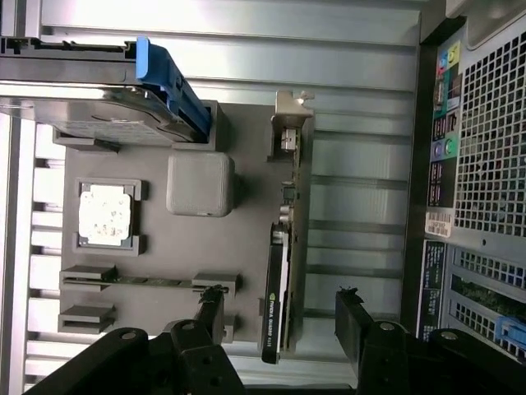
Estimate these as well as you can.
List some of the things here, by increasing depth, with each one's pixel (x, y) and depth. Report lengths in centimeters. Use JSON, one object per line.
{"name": "hard drive", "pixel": [134, 93], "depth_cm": 14.0}
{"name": "gray square box", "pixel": [200, 183], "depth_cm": 14.3}
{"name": "CPU processor", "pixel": [108, 209], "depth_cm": 27.1}
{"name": "gray plastic tray", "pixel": [179, 248], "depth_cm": 28.6}

